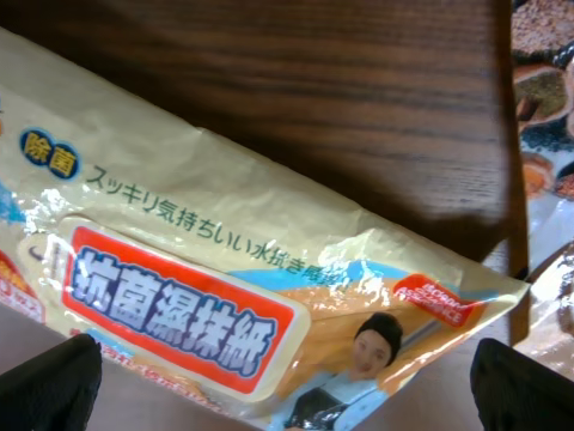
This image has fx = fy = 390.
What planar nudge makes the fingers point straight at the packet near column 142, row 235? 4.9 cm to the left; 0.9 cm up
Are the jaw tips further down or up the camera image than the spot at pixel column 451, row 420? up
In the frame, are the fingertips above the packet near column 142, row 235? no
